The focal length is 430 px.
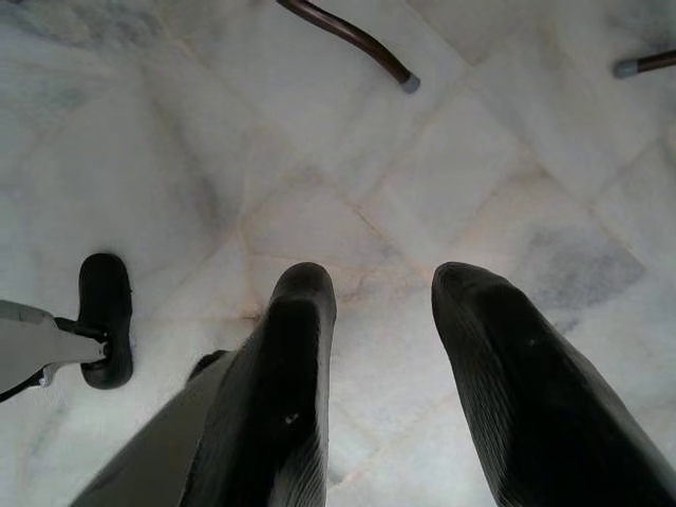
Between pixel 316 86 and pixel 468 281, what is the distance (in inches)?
25.19

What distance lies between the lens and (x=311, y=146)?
65.9cm

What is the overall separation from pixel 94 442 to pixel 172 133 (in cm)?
47.4

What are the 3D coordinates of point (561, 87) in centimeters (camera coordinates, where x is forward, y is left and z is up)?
(67.8, -35.7, 26.0)

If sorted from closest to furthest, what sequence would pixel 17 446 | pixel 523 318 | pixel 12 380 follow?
1. pixel 523 318
2. pixel 12 380
3. pixel 17 446

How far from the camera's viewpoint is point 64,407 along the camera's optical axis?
62.5 centimetres

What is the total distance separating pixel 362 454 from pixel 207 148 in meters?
0.520

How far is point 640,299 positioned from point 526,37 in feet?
1.487

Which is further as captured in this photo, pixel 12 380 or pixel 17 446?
pixel 17 446

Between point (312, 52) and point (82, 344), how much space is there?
1.748 ft

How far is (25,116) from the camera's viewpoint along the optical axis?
0.647 metres

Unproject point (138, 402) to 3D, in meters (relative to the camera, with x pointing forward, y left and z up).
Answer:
(0.627, 0.296, -0.228)

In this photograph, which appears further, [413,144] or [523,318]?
[413,144]

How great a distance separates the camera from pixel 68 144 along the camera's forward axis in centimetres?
64.6

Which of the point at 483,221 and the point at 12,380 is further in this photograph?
the point at 483,221

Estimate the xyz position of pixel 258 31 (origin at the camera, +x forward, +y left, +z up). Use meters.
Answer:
(0.665, 0.126, 0.342)

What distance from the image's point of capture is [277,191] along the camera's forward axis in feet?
2.144

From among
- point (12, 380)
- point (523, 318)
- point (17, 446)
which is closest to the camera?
point (523, 318)

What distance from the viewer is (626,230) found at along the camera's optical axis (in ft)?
2.192

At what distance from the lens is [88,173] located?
645 millimetres

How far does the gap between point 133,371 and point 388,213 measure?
449 millimetres

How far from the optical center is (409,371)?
64.4cm

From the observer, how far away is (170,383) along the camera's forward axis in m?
0.630
